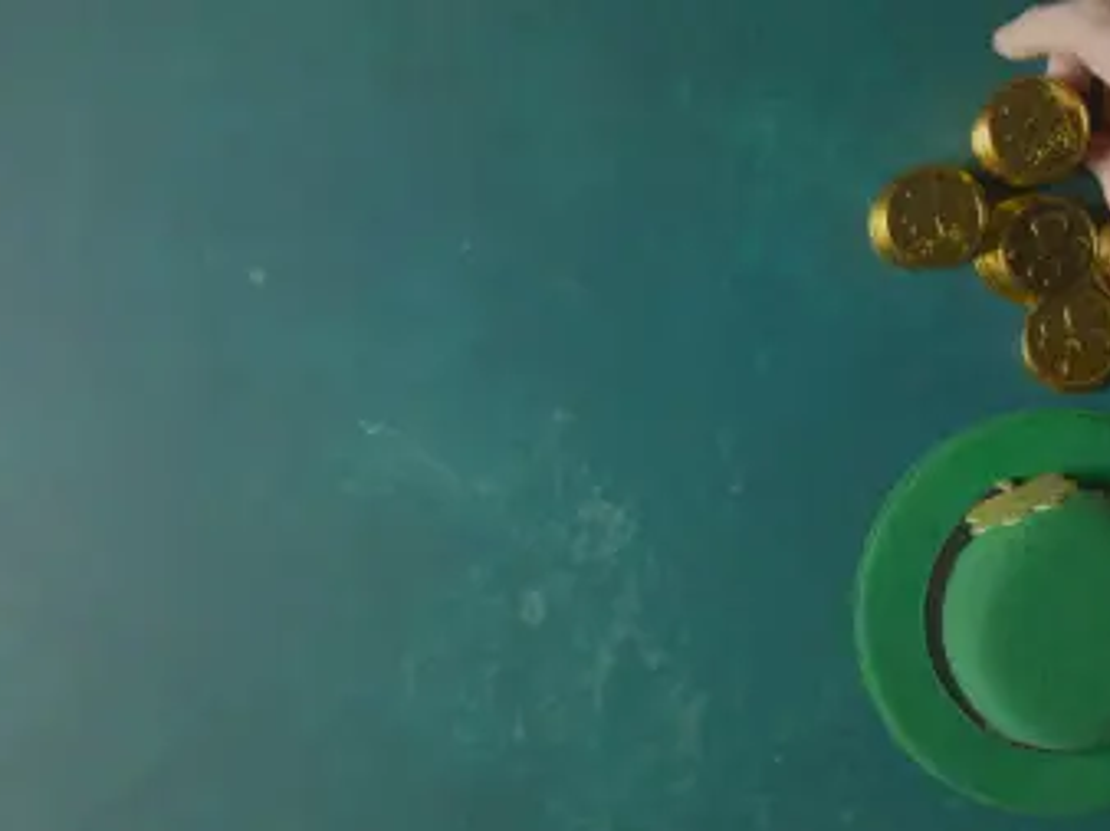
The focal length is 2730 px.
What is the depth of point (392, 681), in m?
0.850
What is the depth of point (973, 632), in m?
0.815
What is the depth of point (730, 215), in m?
0.837
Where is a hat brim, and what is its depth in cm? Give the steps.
Location: (911, 579)
Endpoints: (999, 806), (1062, 412)
Apparent size = √((1062 − 999)² + (806 − 412)²) = 399 px
Physical size ≈ 12.5 cm
Depth = focal length × physical size / apparent size = 2730 × 12.5 / 399 = 85.5 cm
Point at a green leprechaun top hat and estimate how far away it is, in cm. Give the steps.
Location: (1049, 612)
Endpoints: (1036, 812), (1062, 412)
Apparent size = √((1062 − 1036)² + (812 − 412)²) = 401 px
Physical size ≈ 12.3 cm
Depth = focal length × physical size / apparent size = 2730 × 12.3 / 401 = 83.7 cm
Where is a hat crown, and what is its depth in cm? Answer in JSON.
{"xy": [1068, 625], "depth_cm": 81.3}
